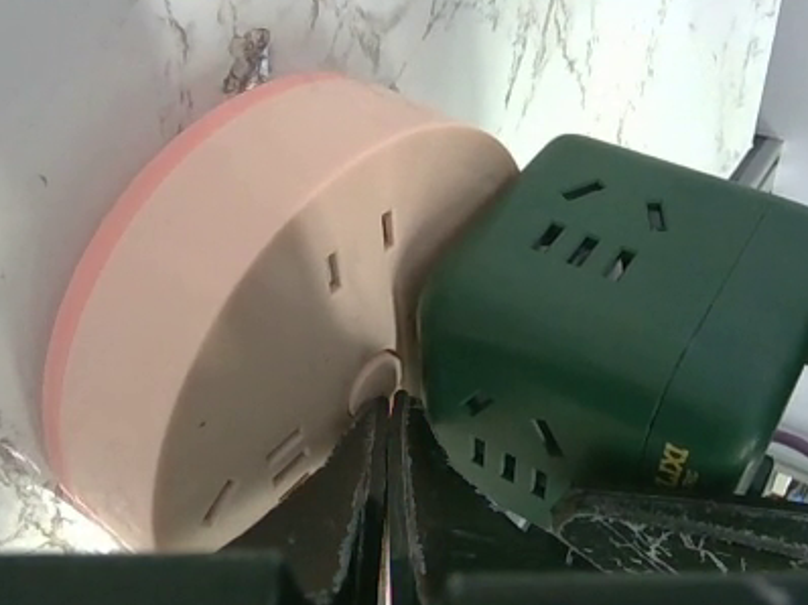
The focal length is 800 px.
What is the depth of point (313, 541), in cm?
8.2
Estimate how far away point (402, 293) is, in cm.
13.9
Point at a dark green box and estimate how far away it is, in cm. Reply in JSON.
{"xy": [618, 321], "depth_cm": 12.1}
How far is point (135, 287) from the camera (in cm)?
11.3
